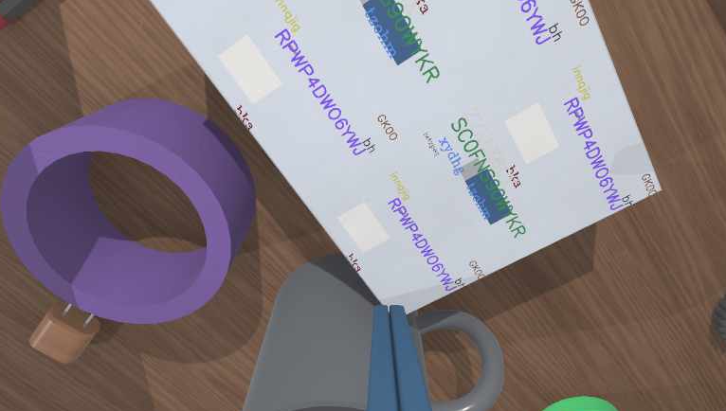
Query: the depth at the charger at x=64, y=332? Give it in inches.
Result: About 10.2 inches.
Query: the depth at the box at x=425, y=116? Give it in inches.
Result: I'd say 6.6 inches.
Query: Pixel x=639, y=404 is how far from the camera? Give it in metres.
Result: Close to 0.302 metres.
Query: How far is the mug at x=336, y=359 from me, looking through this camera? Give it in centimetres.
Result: The camera is 18.2 centimetres from the mug at x=336, y=359.
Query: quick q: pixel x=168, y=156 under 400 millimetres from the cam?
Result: Yes.
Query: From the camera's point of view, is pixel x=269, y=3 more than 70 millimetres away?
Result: Yes.
